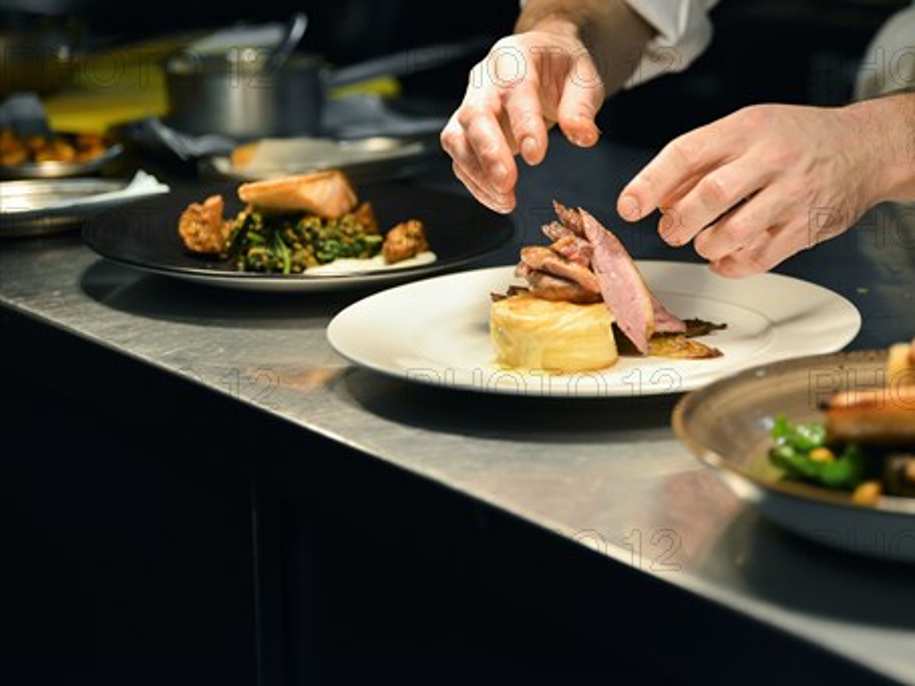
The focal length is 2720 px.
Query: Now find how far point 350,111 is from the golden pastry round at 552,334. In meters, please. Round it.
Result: ~0.87 meters
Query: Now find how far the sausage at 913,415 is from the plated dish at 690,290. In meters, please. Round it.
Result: ~0.41 meters
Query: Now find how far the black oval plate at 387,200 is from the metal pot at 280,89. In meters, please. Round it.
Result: ~0.35 meters
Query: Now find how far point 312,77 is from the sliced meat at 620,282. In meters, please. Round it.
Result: ~0.78 meters
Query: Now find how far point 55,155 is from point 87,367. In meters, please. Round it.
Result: ~0.48 meters
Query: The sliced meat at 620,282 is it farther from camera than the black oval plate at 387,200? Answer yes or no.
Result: No
